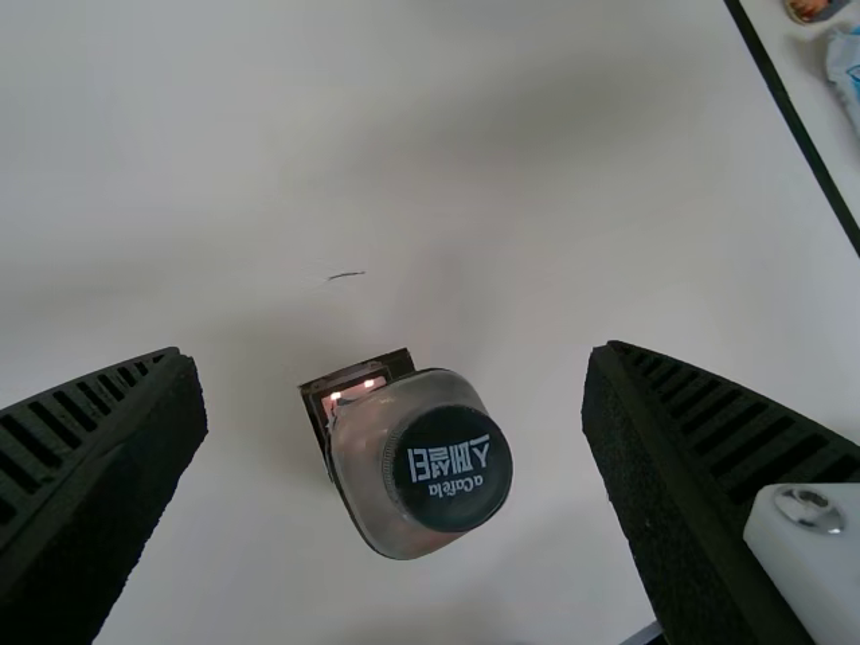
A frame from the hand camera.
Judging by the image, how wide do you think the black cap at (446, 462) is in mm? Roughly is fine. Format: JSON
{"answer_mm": 37}
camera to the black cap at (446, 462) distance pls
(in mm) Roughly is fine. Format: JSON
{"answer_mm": 150}
